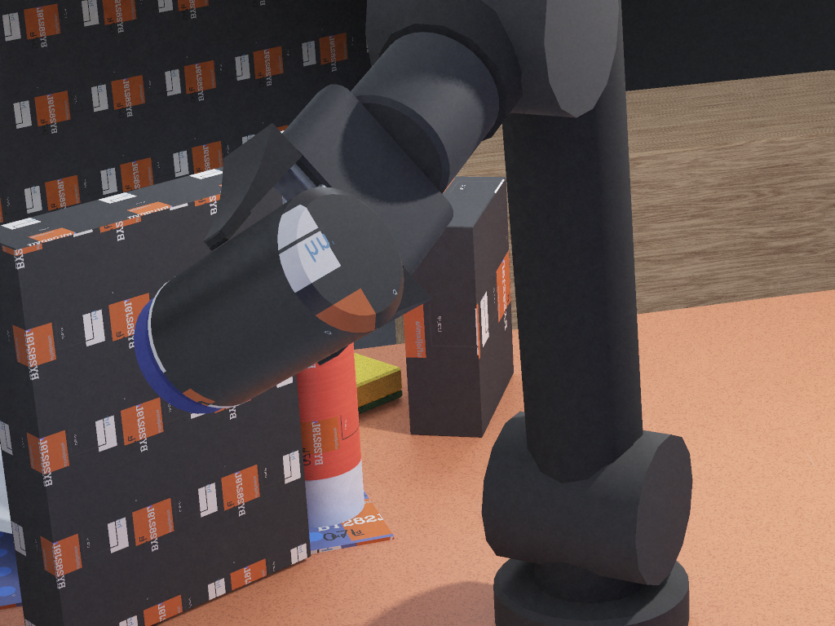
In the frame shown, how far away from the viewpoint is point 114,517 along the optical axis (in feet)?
4.302

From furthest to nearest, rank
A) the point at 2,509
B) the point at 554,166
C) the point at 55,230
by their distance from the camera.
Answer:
1. the point at 2,509
2. the point at 55,230
3. the point at 554,166

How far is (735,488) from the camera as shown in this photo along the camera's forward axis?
152.0 cm

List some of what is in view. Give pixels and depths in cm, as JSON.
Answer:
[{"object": "jar", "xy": [270, 302], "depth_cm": 85.9}]

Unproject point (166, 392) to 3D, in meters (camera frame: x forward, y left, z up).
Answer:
(0.936, 0.121, -0.038)

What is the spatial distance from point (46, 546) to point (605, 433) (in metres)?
0.379

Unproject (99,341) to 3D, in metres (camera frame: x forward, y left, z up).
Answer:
(1.272, 0.209, -0.018)

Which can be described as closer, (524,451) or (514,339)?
(524,451)

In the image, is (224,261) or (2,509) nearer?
(224,261)

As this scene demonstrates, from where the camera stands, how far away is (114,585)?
1324 mm

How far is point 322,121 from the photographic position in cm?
96.2

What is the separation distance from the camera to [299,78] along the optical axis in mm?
5239

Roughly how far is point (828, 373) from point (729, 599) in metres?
0.439

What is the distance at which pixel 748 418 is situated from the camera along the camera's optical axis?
165.0cm

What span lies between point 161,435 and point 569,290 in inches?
12.29

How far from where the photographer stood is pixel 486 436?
1644mm

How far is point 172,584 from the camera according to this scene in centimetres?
135.8

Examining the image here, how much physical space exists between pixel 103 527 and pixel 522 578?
28.6 cm
